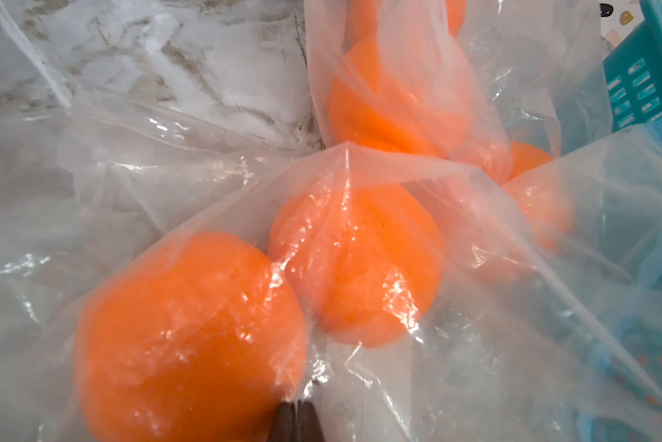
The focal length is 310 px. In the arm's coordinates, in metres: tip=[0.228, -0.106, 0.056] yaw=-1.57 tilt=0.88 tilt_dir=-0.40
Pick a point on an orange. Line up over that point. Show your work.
Orange: pixel (190, 344)
Where the gripper would land: (254, 399)
Error right in the image ≈ -0.033 m
Error up in the image ≈ 0.020 m
Image right, in the arm's axes = (cos(yaw), sin(yaw)) = (cos(-1.57), sin(-1.57)) = (0.001, -1.000)
Image up, in the arm's axes = (-sin(yaw), cos(yaw)) = (1.000, 0.001)
Move = error right * image right + error up * image up = -0.033 * (0.001, -1.000) + 0.020 * (1.000, 0.001) = (0.020, 0.033) m
New position = tip + move = (0.228, -0.106) + (0.020, 0.033) = (0.248, -0.073) m
Distance to move = sqrt(0.020^2 + 0.033^2) = 0.039 m
Lined up before the move (within 0.02 m)? 0.039 >= 0.02, so no
